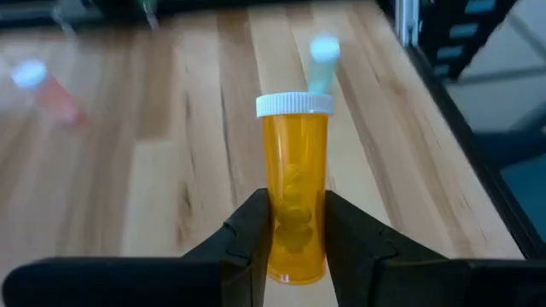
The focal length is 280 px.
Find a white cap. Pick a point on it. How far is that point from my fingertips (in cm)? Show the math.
Where the fingertips would meet: pixel (300, 204), depth ≈ 11.0 cm
White cap: pixel (293, 104), depth ≈ 8.6 cm
Forward = object depth − fingertip depth = 8.6 − 11.0 = -2.4 cm
Right of the fingertips ≈ -0.4 cm
Down from the fingertips ≈ -3.5 cm
Total distance = √(forward² + right² + down²) = √((-2.4)² + (-0.4)² + (-3.5)²) = 4.3 cm
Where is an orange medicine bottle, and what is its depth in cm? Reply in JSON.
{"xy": [293, 184], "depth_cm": 8.9}
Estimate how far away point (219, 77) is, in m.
0.313
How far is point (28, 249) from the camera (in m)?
0.218
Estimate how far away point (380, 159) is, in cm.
25.8
